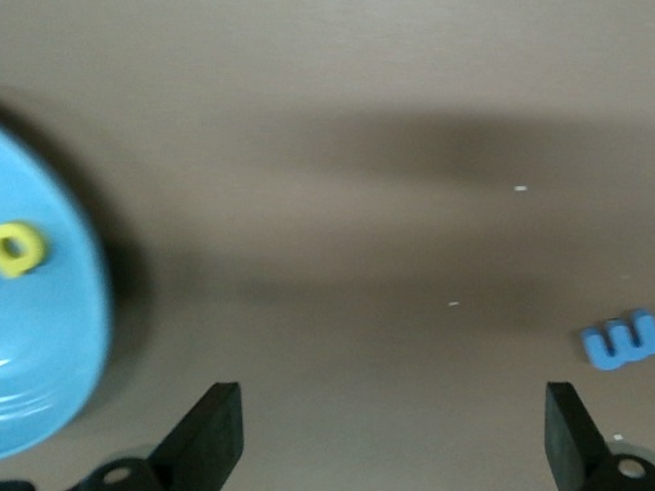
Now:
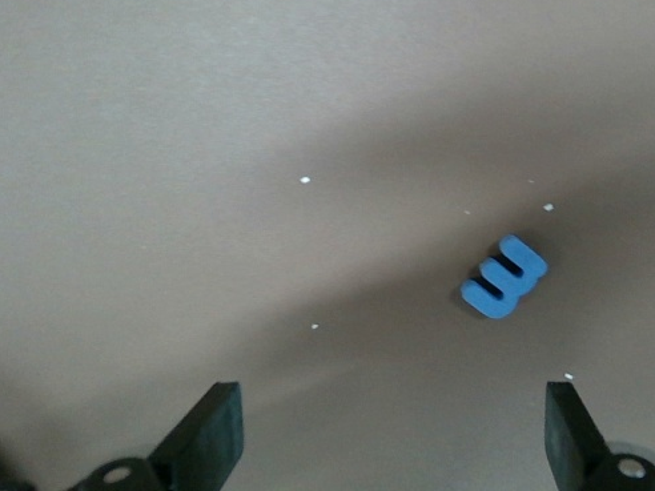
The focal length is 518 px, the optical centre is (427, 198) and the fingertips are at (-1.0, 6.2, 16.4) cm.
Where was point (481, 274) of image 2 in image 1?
[608, 329]
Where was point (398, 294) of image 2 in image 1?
[535, 312]
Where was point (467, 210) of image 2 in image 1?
[625, 276]
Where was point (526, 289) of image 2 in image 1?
[635, 358]
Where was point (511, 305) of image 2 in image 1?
[617, 364]
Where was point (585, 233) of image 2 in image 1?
out of view
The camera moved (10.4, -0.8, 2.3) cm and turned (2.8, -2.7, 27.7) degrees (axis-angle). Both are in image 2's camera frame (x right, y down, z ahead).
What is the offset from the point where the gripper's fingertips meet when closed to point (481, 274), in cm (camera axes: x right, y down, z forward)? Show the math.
Same point in image 1: (608, 329)
Lens distortion: small
With the camera's turn undone = (608, 329) rotated by (-2.8, 2.7, -27.7) degrees = (685, 250)
Disparity in x = 685 - 481 = 204 px
Pixels from centre = 685 - 427 = 258 px
Depth = (focal length * move right - pixels from centre * move ahead) / disparity = (518 * 10.4 - 258 * 2.3) / 204 = (5387.2 - 593.4) / 204 = 4793.8 / 204 = 23.5 cm
Right of the camera = (x - centre x) * depth / focal length = (481 - 427) * 23.5 / 518 = 2.4 cm
Down from the camera = (y - centre y) * depth / focal length = (274 - 198) * 23.5 / 518 = 3.4 cm
From the fingertips = (right, down, depth) - fingertips = (2.4, 3.4, 23.5) - (-1.0, 6.2, 16.4) = (3.4, -2.8, 7.1) cm
Between the fingers? no
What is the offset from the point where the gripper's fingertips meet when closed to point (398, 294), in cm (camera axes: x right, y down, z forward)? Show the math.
Same point in image 1: (535, 312)
Lens distortion: small
With the camera's turn undone = (535, 312) rotated by (-2.8, 2.7, -27.7) degrees = (609, 269)
Disparity in x = 609 - 398 = 211 px
Pixels from centre = 609 - 427 = 182 px
Depth = (focal length * move right - pixels from centre * move ahead) / disparity = (518 * 10.4 - 182 * 2.3) / 211 = (5387.2 - 418.6) / 211 = 4968.6 / 211 = 23.5 cm
Right of the camera = (x - centre x) * depth / focal length = (398 - 427) * 23.5 / 518 = -1.3 cm
Down from the camera = (y - centre y) * depth / focal length = (294 - 198) * 23.5 / 518 = 4.4 cm
From the fingertips = (right, down, depth) - fingertips = (-1.3, 4.4, 23.5) - (-1.0, 6.2, 16.4) = (-0.3, -1.8, 7.1) cm
Between the fingers? no
